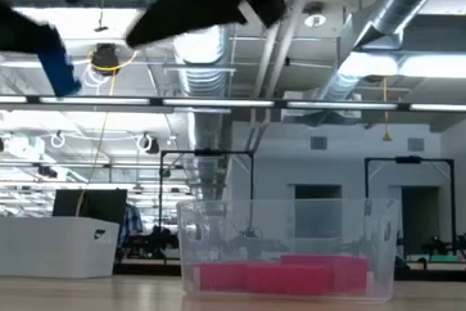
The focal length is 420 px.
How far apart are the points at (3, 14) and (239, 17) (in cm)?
19.9
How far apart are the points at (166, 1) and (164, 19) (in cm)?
1.2
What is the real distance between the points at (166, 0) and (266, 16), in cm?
6.8
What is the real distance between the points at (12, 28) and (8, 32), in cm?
0.5
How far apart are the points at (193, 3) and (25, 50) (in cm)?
19.1
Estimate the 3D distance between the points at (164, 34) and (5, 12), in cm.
15.4
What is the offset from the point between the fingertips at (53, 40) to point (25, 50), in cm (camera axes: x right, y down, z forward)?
-2.7, 0.7, 0.5
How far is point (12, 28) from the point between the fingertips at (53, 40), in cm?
3.8
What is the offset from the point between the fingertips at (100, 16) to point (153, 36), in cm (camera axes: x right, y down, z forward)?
2.8, 0.1, 2.6
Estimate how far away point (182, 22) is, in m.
0.267
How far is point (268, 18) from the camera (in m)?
0.289
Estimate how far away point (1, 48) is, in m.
0.372
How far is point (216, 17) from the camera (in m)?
0.269
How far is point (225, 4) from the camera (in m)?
0.260
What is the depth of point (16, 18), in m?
0.342
